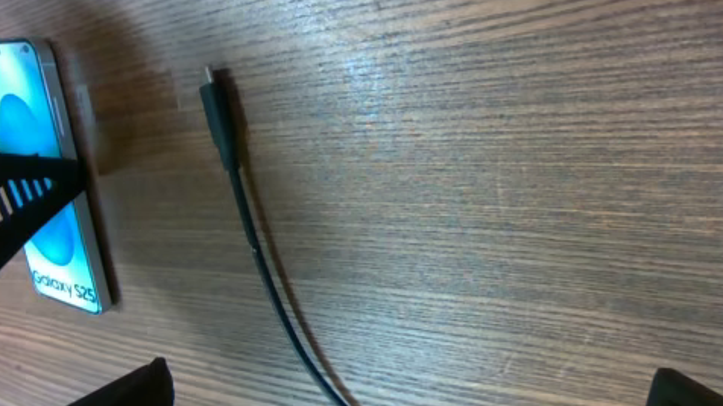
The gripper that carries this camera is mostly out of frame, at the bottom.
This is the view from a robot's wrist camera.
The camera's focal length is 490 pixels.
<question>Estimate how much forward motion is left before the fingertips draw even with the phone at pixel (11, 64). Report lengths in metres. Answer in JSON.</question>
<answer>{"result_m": 0.18}</answer>
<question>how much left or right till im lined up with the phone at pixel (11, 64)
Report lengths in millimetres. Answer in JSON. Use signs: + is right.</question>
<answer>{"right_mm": -199}</answer>
